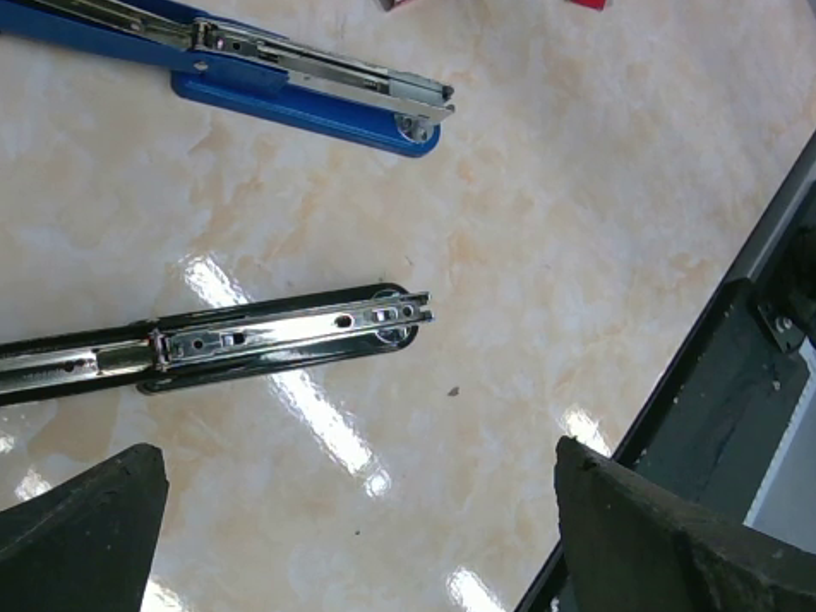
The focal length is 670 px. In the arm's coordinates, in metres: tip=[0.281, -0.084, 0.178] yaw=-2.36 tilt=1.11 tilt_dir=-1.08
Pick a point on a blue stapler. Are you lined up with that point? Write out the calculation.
Blue stapler: at (227, 64)
Spot straight below the gripper: (173, 470)
Error right in the image ≈ 0.008 m
Error up in the image ≈ 0.180 m
Image right, in the arm's axes = (cos(yaw), sin(yaw)) = (cos(-2.36), sin(-2.36)) = (-0.710, -0.704)
Image up, in the arm's axes = (-sin(yaw), cos(yaw)) = (0.704, -0.710)
Move = error right × image right + error up × image up = 0.008 × (-0.710, -0.704) + 0.180 × (0.704, -0.710) = (0.121, -0.133) m
Goal = tip + move = (0.281, -0.084) + (0.121, -0.133) = (0.402, -0.217) m
Distance to move = √(0.121² + (-0.133)²) = 0.180 m
Lined up (within 0.02 m)? 0.180 ≥ 0.02, so no
